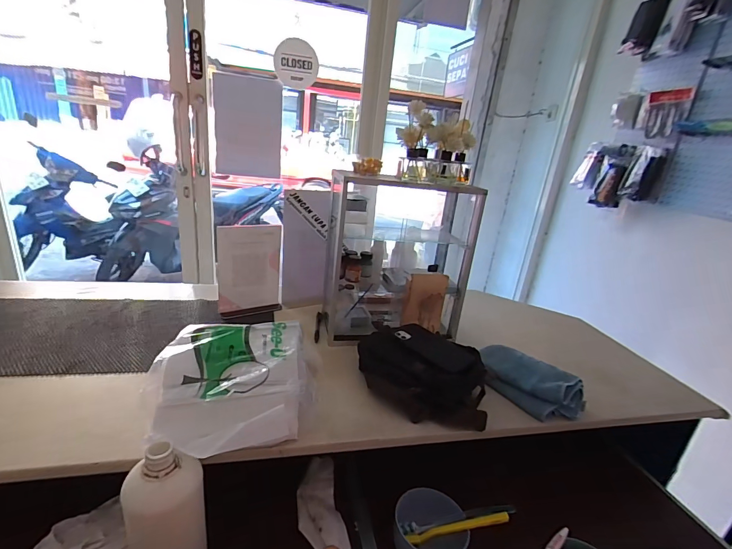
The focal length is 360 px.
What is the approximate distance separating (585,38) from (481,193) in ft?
4.98

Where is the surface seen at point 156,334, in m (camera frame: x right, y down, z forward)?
(-0.426, 0.122, 0.739)

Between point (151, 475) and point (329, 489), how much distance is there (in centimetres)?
31.8

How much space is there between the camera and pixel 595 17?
1590mm

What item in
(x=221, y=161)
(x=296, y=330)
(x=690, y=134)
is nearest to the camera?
(x=296, y=330)

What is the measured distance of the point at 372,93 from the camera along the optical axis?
1.59m

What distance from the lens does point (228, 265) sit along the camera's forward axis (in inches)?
32.50

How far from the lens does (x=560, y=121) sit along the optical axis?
177.9cm

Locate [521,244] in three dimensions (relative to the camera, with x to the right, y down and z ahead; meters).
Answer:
(0.876, -0.172, 2.041)

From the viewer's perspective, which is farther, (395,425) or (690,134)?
(690,134)

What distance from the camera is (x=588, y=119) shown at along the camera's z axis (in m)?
1.58

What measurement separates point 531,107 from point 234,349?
2117 mm

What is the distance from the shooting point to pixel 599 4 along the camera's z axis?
5.198 ft

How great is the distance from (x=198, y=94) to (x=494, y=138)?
1721 mm

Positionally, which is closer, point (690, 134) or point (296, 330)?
point (296, 330)

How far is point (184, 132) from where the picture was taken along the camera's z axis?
4.894 ft

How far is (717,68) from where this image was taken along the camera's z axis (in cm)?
115.8

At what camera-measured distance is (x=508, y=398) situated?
0.66 m

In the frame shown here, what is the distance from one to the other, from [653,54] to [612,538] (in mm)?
1585

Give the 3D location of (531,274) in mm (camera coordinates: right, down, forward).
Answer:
(918, -1, 2009)

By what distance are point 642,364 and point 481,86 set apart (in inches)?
65.30

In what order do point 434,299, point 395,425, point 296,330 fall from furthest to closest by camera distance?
point 434,299, point 296,330, point 395,425

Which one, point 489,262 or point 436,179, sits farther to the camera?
point 489,262
